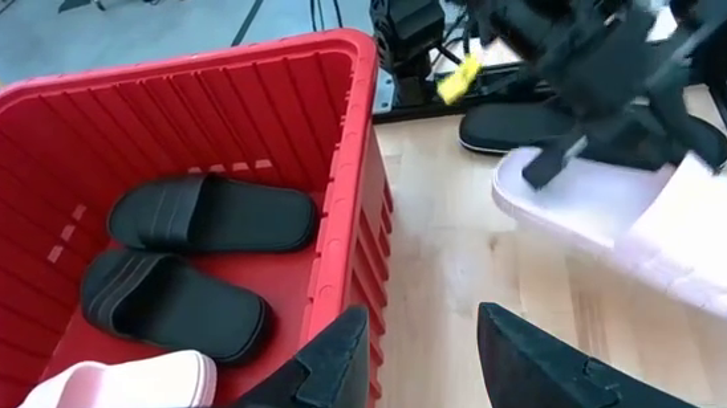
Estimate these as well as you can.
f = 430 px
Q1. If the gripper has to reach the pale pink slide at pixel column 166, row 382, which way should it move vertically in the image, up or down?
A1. Down

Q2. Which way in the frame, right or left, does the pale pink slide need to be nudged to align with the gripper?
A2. Right

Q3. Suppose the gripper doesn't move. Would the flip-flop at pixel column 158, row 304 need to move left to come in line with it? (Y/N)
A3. N

